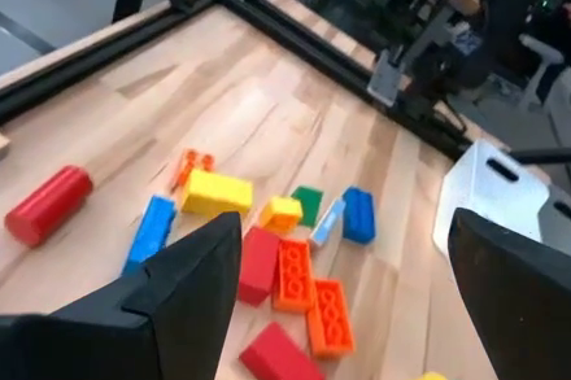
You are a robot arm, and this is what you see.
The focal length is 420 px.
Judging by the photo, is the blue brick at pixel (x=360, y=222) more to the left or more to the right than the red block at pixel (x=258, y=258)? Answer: Right
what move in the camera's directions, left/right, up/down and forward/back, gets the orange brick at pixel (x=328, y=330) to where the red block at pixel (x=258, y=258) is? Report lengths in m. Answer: Left 0.06 meters / up 0.06 meters / forward 0.01 meters
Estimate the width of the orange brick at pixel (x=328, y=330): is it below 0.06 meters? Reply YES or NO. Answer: YES
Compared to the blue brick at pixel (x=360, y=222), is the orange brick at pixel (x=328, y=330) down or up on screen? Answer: Down
